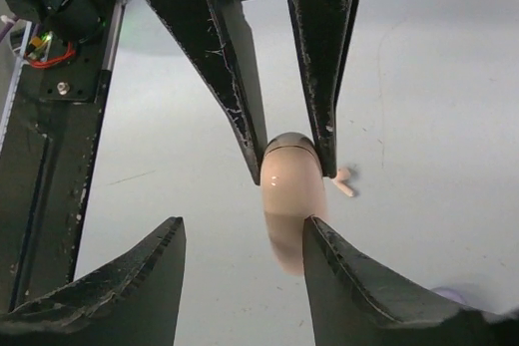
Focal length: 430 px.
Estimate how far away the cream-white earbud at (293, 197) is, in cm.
15.9
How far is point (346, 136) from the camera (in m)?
0.437
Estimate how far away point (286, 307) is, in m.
0.409
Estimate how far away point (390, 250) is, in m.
0.404
